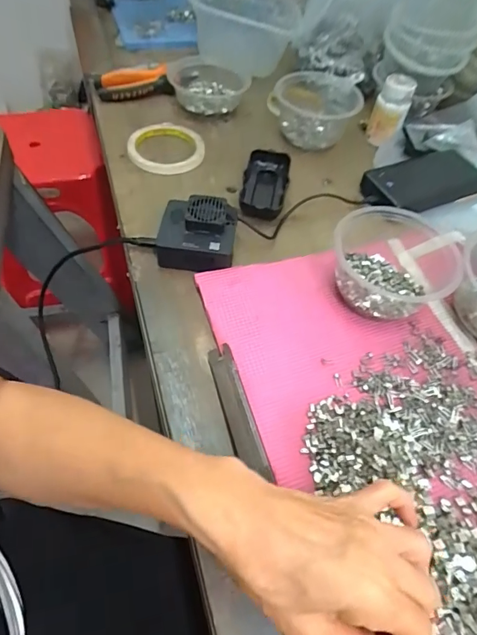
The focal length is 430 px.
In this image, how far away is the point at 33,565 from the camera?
0.468 m

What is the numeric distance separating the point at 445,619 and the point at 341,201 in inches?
15.87

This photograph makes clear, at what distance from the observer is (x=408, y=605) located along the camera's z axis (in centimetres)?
21.6

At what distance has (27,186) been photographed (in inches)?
27.84

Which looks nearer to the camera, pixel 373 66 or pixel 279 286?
pixel 279 286

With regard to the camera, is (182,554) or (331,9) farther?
(331,9)

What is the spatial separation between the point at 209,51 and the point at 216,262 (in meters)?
0.378

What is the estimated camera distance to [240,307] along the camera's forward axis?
405 mm

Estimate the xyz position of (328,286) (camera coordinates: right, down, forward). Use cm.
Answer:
(8.9, -3.1, 42.2)

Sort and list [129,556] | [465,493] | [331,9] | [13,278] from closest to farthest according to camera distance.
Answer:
1. [465,493]
2. [129,556]
3. [331,9]
4. [13,278]

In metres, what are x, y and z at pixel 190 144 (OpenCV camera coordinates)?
(-0.063, -0.227, 0.560)

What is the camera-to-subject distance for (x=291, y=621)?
0.220 meters

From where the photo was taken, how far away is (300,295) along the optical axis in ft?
1.358

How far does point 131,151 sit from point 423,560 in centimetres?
50.6

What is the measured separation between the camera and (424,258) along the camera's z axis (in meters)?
0.468

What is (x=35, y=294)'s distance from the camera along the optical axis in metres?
1.051

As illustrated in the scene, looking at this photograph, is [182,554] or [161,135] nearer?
[182,554]

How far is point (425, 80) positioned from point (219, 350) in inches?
19.19

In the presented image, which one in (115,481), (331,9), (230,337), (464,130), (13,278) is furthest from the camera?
(13,278)

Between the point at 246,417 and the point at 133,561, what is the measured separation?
28.7cm

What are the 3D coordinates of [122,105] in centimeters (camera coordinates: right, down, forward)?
(-16.6, -30.3, 61.0)

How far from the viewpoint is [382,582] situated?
21.3cm

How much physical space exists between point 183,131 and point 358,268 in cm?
31.6
